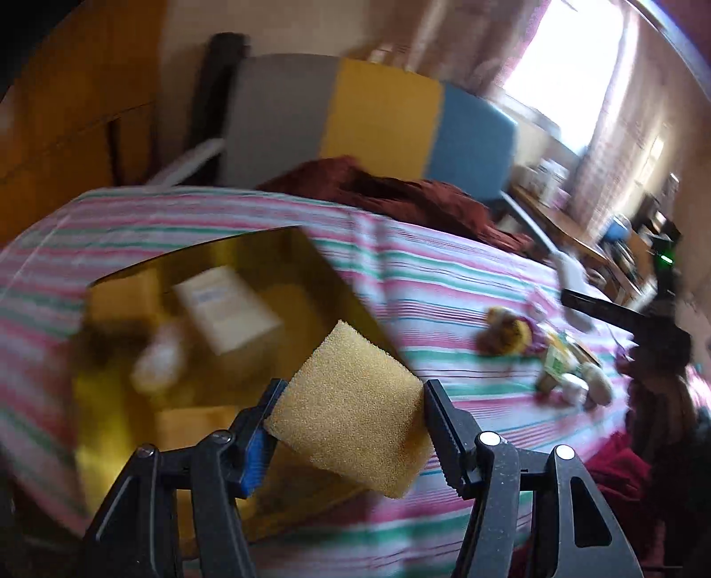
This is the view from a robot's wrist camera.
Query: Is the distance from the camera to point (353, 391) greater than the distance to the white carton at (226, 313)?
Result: No.
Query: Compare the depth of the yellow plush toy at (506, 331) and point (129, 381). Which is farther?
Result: yellow plush toy at (506, 331)
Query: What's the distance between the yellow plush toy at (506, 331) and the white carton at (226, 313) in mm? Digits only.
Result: 315
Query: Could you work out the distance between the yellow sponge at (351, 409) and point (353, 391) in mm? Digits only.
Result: 7
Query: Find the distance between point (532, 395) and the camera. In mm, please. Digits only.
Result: 286
